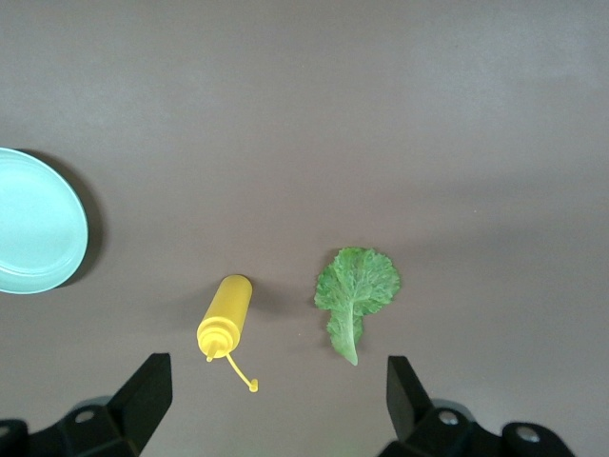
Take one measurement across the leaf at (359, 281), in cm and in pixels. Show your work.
True size ≈ 13.8 cm
Edges: (330, 333), (376, 252)
Size in the image = sqrt((376 - 330)^2 + (333 - 252)^2) = 93 px
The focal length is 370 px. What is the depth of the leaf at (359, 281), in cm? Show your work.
Distance = focal length * true size / size in the image = 370 * 13.8 / 93 = 54.9 cm
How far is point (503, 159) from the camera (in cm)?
50.3
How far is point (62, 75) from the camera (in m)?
0.458
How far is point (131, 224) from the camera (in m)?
0.509
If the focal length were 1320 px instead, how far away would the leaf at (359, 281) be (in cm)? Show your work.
Distance = focal length * true size / size in the image = 1320 * 13.8 / 93 = 195.9 cm
